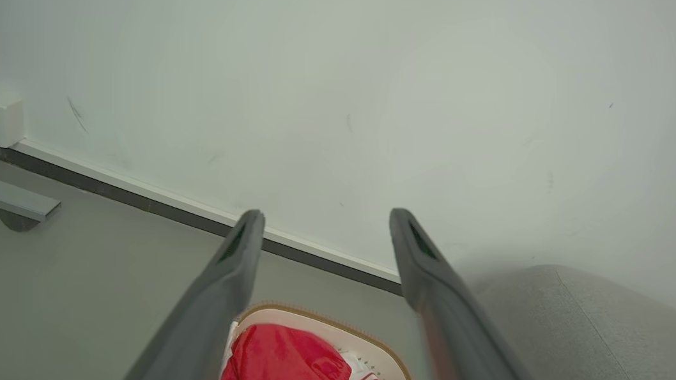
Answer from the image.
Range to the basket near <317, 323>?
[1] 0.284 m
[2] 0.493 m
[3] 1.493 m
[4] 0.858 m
[2]
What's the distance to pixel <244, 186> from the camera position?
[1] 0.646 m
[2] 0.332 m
[1]
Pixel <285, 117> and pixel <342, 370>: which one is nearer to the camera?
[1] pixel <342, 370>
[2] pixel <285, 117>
[1]
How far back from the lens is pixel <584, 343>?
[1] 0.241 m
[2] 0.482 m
[2]
